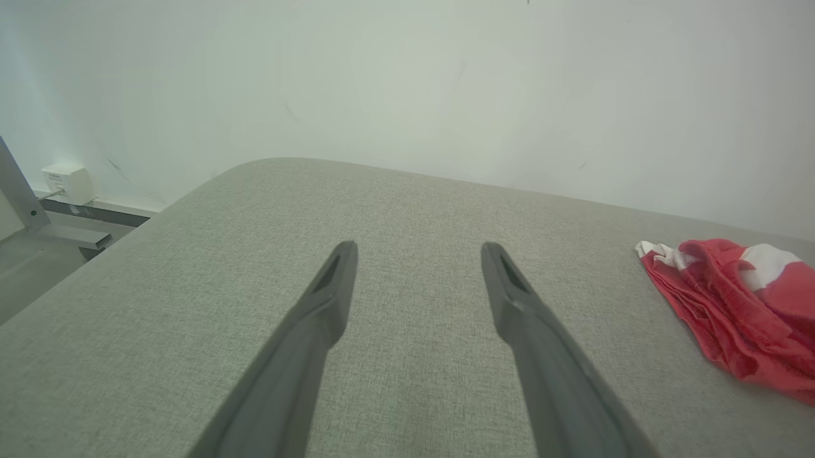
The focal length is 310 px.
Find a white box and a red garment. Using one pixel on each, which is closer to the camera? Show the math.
White box: pixel (66, 177), depth ≈ 72.2 cm
Red garment: pixel (737, 290), depth ≈ 21.5 cm
Comparison: 21.5 < 72.2
Answer: red garment
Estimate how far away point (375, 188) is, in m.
0.39
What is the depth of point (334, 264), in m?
0.09
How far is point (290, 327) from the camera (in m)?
0.07
